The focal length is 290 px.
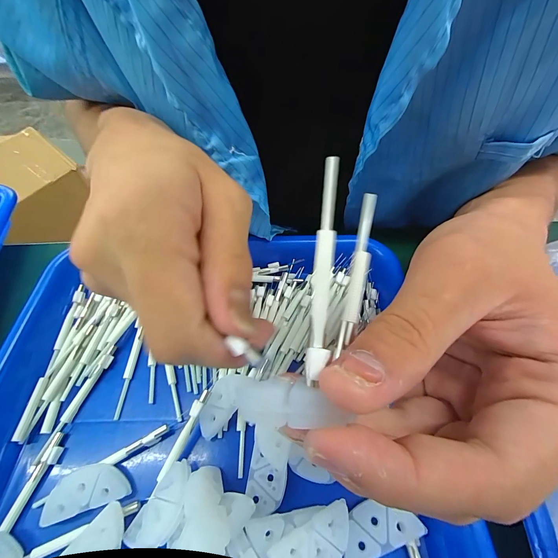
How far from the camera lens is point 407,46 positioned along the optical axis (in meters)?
0.12

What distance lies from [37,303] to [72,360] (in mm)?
45

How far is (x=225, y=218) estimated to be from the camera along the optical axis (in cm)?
11.6

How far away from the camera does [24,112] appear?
1.67 m

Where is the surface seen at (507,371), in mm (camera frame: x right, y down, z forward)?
(68, 28, 86)

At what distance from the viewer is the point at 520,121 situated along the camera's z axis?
6.10 inches

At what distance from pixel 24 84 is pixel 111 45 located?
12.1 centimetres

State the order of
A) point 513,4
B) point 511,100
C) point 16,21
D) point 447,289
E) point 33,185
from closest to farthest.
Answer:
point 447,289
point 513,4
point 511,100
point 16,21
point 33,185

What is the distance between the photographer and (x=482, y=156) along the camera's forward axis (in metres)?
0.17

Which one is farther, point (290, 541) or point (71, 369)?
point (71, 369)

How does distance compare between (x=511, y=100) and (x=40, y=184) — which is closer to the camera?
(x=511, y=100)

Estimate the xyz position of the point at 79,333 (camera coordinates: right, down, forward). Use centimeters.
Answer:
(-13.1, 3.6, 19.0)

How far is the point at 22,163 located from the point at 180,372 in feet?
3.62

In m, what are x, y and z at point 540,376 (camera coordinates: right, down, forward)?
(0.072, 0.027, 0.079)

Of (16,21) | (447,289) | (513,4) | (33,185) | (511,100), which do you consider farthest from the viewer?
(33,185)

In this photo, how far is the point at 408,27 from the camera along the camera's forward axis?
0.391 feet

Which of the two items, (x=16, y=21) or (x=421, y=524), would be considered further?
(x=16, y=21)

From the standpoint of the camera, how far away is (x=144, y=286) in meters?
0.09

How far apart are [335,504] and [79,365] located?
0.17 m

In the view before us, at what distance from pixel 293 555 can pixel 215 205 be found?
0.497 ft

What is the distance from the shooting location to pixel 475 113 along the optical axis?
0.15 metres

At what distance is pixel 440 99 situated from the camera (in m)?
0.16

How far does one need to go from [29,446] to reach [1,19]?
0.26 meters
